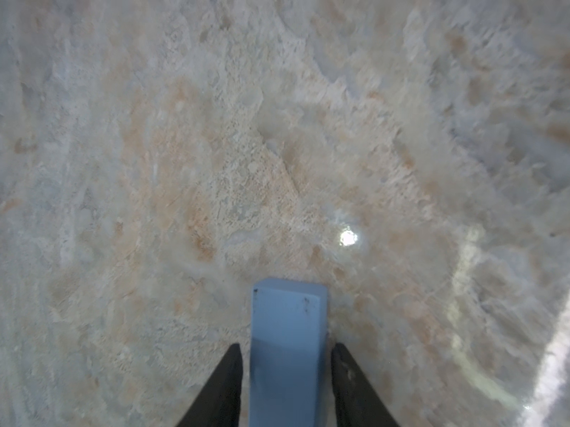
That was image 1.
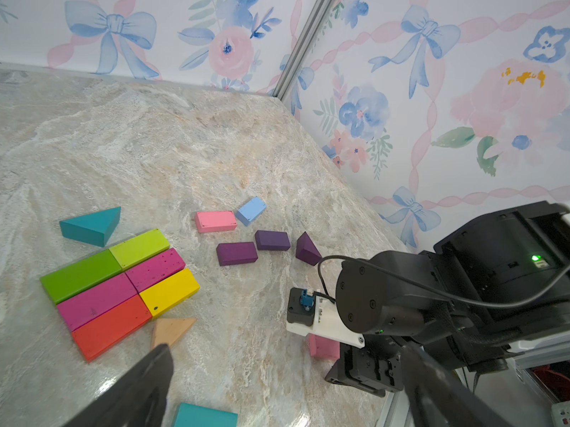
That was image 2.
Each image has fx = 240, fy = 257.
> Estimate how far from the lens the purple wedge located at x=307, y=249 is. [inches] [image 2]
16.7
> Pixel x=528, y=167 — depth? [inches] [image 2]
20.6
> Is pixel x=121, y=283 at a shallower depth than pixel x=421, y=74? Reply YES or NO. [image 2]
YES
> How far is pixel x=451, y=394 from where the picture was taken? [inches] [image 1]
3.3
